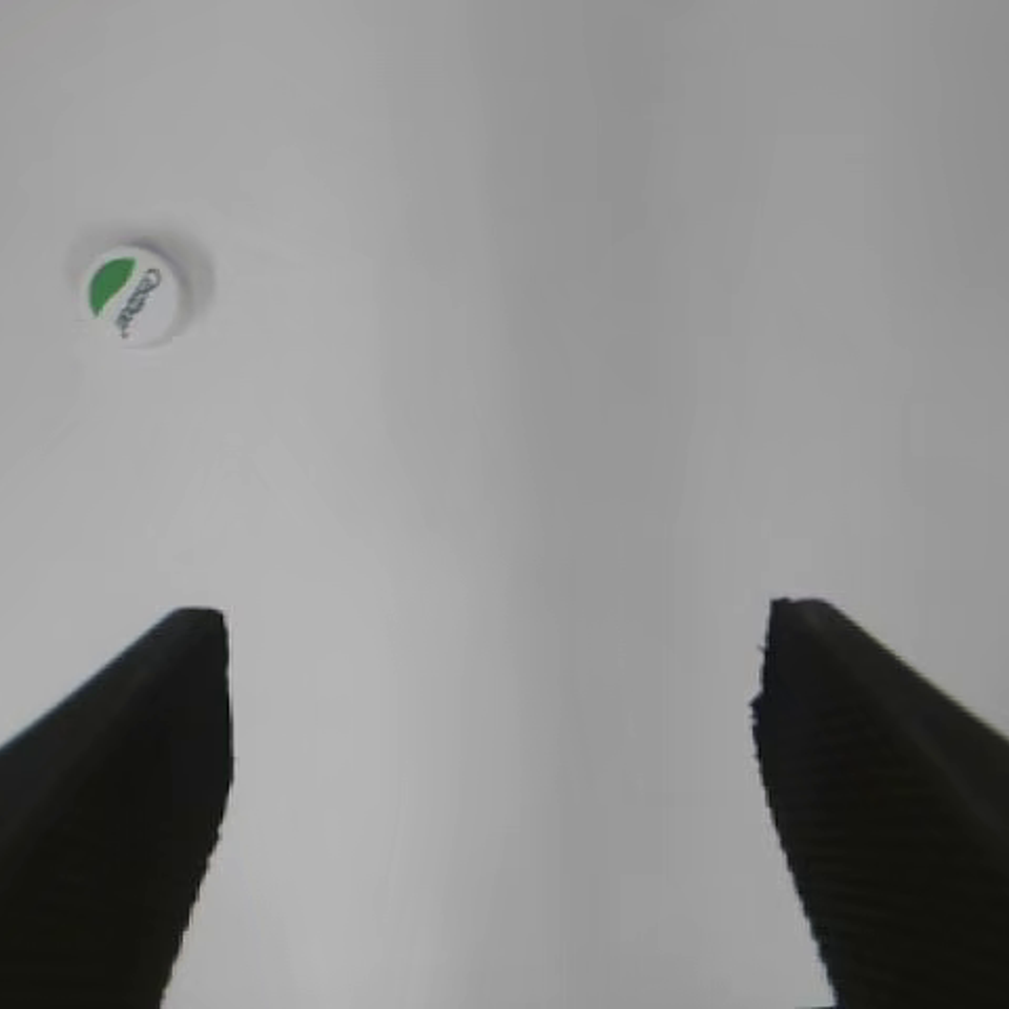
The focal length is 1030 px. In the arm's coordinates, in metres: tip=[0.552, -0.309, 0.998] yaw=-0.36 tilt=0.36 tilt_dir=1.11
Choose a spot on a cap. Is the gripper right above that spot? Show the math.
Cap: at (137, 295)
Spot straight below the gripper: (466, 504)
Error right in the image ≈ -0.098 m
Error up in the image ≈ 0.066 m
Image right, in the arm's axes = (cos(yaw), sin(yaw)) = (cos(-0.36), sin(-0.36)) = (0.936, -0.352)
Image up, in the arm's axes = (-sin(yaw), cos(yaw)) = (0.352, 0.936)
Move = error right × image right + error up × image up = -0.098 × (0.936, -0.352) + 0.066 × (0.352, 0.936) = (-0.068, 0.096) m
Goal = tip + move = (0.552, -0.309) + (-0.068, 0.096) = (0.484, -0.213) m
Length of the move = √((-0.068)² + 0.096²) = 0.118 m
Lined up (within 0.02 m)? 0.118 ≥ 0.02, so no
